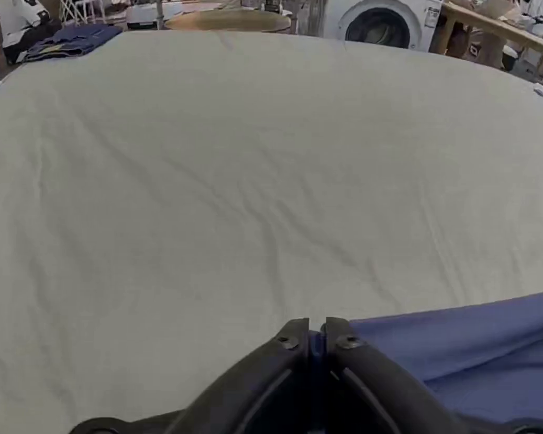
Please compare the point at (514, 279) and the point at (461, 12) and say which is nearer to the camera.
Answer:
The point at (514, 279)
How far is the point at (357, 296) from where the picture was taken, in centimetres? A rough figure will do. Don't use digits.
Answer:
Twenty-four centimetres
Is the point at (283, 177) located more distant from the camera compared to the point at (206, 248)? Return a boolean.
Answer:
True
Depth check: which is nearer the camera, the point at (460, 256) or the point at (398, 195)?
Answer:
The point at (460, 256)
